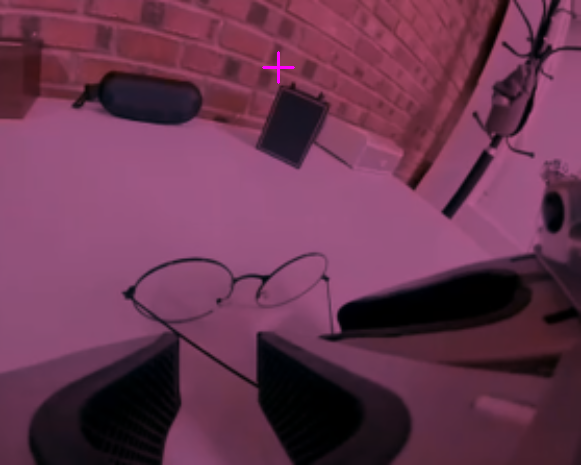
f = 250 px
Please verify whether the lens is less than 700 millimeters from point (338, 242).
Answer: Yes
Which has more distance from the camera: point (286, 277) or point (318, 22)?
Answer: Point (318, 22)
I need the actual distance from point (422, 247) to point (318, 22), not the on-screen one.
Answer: ~507 millimeters
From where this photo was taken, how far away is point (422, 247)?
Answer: ~427 millimeters
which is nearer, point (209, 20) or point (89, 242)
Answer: Point (89, 242)
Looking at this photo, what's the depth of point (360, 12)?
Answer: ~509 millimeters
